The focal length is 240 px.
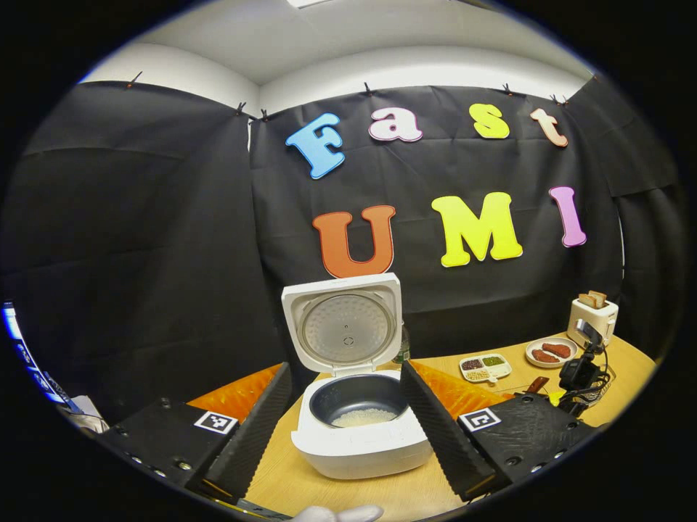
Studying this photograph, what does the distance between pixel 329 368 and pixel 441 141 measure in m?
0.97

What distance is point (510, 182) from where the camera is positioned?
0.70m

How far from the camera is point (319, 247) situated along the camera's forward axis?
87.0 cm

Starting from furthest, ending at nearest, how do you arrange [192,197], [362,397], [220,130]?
[220,130]
[192,197]
[362,397]

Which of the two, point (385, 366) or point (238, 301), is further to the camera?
point (238, 301)

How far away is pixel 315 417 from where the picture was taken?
0.31m

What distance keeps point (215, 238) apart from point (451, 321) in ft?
2.89

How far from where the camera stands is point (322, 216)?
86.4 cm

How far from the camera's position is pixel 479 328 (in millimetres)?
710

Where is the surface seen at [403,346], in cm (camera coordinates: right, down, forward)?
(15.7, 27.8, 61.1)

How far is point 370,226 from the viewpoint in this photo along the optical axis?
0.83 metres

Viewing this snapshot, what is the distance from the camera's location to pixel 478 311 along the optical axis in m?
0.71

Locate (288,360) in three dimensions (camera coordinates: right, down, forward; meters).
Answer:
(-0.250, 0.470, 0.858)

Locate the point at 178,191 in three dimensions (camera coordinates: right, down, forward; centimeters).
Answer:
(-56.0, -25.9, 57.8)

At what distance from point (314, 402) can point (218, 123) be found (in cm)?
112.8

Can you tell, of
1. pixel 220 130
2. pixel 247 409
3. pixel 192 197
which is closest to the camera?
pixel 247 409

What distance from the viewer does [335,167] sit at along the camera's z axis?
86.0cm

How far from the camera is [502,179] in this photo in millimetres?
711

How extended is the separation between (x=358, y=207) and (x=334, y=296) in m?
0.53

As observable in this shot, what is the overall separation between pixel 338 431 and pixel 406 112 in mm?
1183

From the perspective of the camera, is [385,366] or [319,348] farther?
[385,366]

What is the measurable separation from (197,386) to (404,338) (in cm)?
68.5
